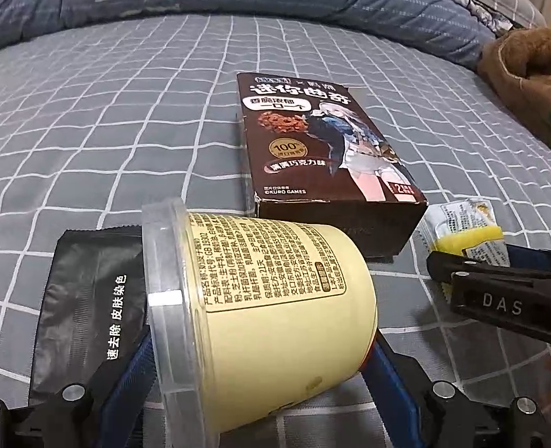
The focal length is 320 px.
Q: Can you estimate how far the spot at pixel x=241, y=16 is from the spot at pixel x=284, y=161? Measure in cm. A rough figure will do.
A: approximately 63 cm
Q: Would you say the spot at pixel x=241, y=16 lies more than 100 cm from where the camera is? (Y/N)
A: N
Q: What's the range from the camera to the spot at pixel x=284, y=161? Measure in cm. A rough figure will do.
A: approximately 15 cm
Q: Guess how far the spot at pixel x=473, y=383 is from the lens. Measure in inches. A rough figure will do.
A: approximately 5 in
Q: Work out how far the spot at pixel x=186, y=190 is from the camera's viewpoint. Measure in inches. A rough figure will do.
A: approximately 8 in
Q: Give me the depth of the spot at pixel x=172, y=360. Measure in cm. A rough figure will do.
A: approximately 7 cm
